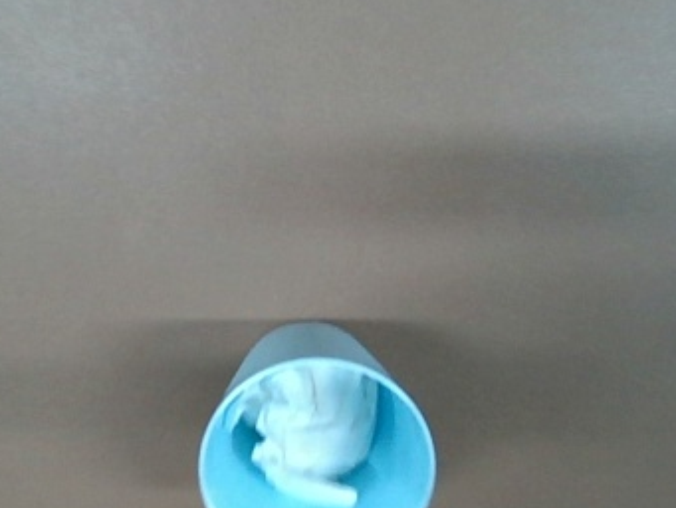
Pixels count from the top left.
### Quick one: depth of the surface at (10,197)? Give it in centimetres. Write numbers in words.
thirty centimetres

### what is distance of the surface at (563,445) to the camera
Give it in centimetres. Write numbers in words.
thirty-four centimetres

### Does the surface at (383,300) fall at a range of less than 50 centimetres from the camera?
yep

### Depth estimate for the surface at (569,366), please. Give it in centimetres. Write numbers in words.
thirty-four centimetres

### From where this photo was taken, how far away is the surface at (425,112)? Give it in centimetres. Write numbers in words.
thirty-one centimetres

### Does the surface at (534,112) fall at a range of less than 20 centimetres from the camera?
nope

